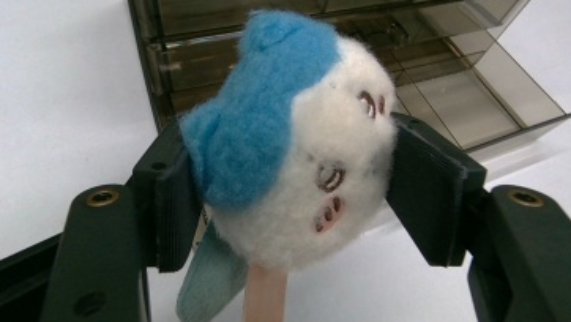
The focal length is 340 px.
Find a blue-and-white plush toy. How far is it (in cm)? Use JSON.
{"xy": [295, 138], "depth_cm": 6.9}
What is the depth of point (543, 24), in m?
0.31
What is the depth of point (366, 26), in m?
0.17
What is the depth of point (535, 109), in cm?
21.8
